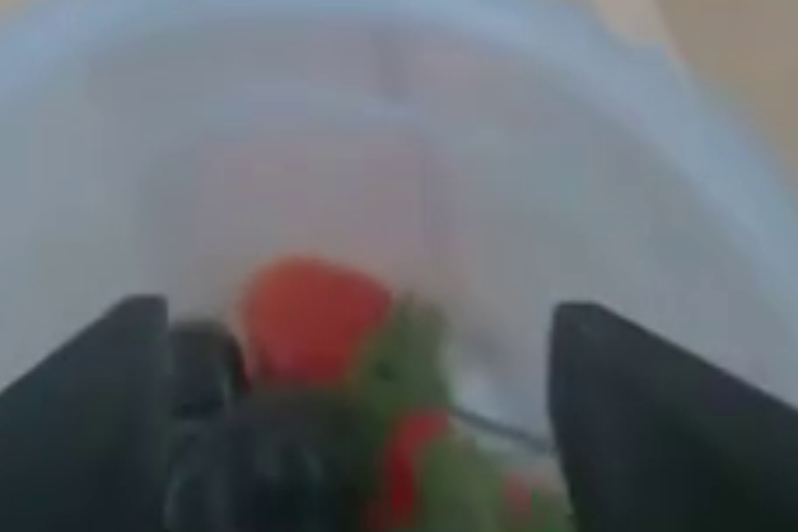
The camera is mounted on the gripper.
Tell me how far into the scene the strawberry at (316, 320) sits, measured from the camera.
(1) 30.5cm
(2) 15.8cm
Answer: 2
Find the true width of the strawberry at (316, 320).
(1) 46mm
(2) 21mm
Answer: 2
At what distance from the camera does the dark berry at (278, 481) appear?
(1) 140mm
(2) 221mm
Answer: 1
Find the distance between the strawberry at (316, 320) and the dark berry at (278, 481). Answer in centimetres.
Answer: 2.6cm
